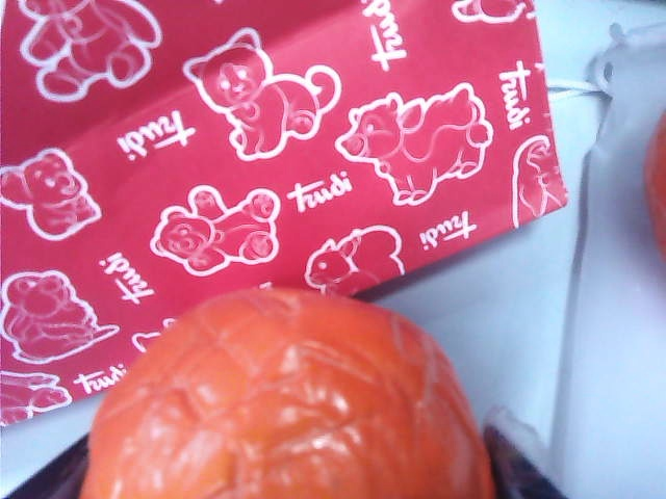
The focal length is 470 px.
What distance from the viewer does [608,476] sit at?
0.11 meters

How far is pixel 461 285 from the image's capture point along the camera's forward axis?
143 mm

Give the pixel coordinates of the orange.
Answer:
[282, 404]

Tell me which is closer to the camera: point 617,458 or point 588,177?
point 617,458

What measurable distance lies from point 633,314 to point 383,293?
0.07 m

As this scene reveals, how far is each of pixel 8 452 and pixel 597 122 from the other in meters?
0.22

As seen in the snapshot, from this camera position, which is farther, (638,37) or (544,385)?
(638,37)

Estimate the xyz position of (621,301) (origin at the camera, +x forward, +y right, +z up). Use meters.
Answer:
(0.130, 0.077, -0.015)

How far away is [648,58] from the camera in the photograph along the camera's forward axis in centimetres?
16.5

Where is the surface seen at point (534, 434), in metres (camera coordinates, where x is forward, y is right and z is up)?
(0.120, 0.049, -0.047)

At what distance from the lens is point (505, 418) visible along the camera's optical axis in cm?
12.3

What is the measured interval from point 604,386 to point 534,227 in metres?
0.05

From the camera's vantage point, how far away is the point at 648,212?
0.14 metres

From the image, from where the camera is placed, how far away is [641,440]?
0.374ft

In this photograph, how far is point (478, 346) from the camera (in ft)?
0.44

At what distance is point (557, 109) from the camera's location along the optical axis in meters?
0.16

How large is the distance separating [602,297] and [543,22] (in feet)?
0.37
